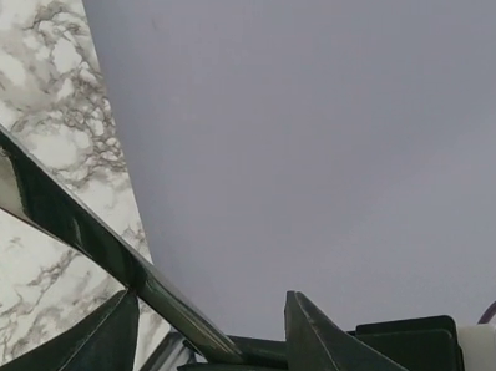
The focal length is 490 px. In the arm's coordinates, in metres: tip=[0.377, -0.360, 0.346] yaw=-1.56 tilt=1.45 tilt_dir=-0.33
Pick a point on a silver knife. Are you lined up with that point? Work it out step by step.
Silver knife: at (11, 183)
Where the gripper would land if it went straight down: (164, 305)
Gap right in the picture ~ -0.060 m
Gap up in the picture ~ 0.017 m
Picture right, in the arm's axes = (cos(yaw), sin(yaw)) = (cos(-1.56), sin(-1.56)) = (0.011, -1.000)
Picture up, in the arm's axes = (-sin(yaw), cos(yaw)) = (1.000, 0.011)
Move = gap right * picture right + gap up * picture up = -0.060 * (0.011, -1.000) + 0.017 * (1.000, 0.011) = (0.016, 0.060) m
Target = tip + move = (0.377, -0.360) + (0.016, 0.060) = (0.393, -0.300) m
Length of the move = sqrt(0.016**2 + 0.060**2) = 0.062 m
Lined up (within 0.02 m)? 0.062 >= 0.02, so no
